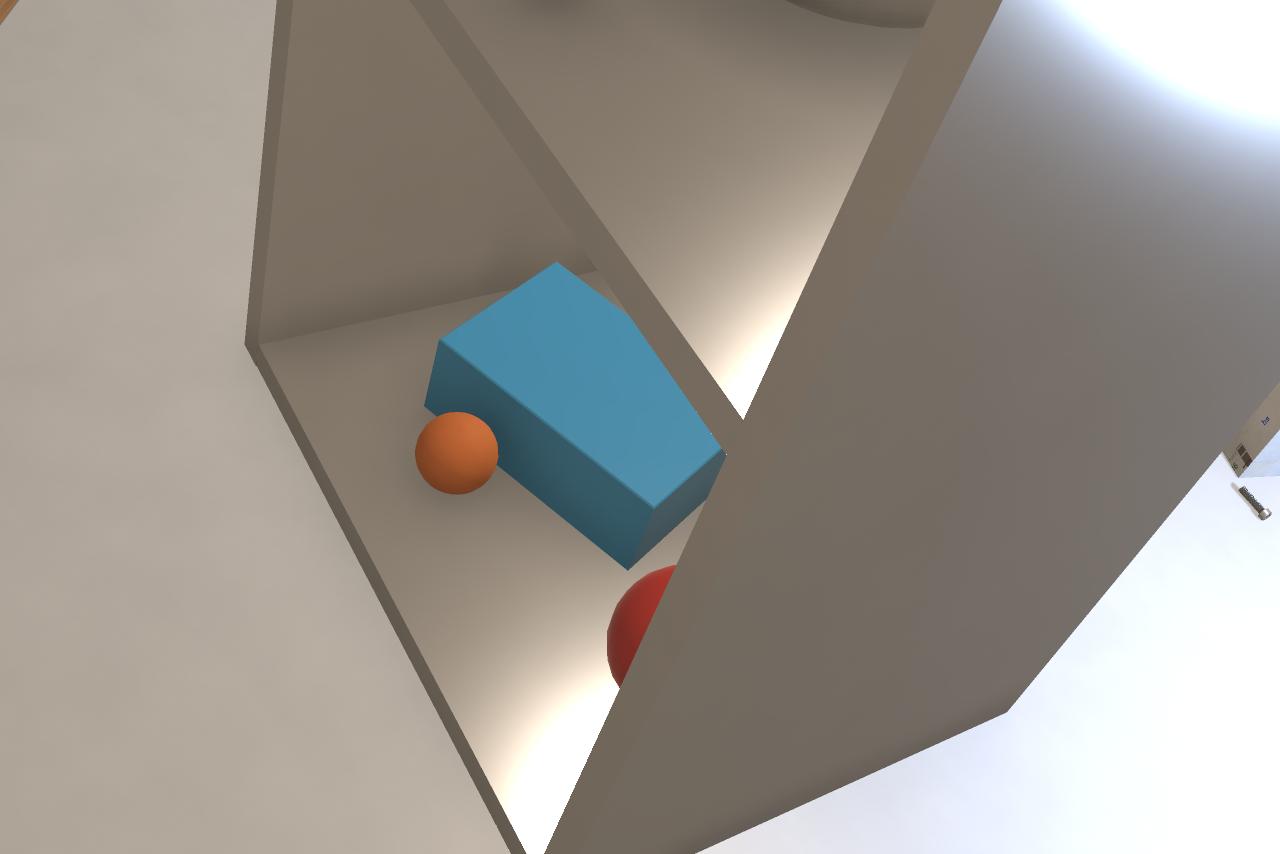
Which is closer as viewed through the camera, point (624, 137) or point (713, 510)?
point (713, 510)

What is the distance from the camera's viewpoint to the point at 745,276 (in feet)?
1.662

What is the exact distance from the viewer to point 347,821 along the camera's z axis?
0.700 m

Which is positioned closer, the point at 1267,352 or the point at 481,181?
the point at 1267,352

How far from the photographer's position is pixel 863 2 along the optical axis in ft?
1.871

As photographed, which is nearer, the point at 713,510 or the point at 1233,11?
the point at 1233,11

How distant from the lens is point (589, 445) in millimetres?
786

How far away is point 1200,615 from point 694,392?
54.9cm

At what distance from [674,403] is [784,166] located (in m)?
0.283

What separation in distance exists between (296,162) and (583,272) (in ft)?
0.768

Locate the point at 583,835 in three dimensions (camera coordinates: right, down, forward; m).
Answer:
(-0.023, 0.167, 0.634)

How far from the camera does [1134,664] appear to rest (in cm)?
87.9

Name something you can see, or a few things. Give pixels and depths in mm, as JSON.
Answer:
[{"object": "box", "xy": [580, 412], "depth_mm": 799}, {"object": "bolt", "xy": [1255, 504], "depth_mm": 985}]

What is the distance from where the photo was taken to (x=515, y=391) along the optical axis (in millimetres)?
797

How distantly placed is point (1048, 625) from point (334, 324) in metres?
0.415

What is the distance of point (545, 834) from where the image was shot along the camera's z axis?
0.701m

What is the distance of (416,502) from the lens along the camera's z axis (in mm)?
804

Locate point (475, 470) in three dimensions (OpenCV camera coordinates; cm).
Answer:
(-8.3, 2.2, 78.8)
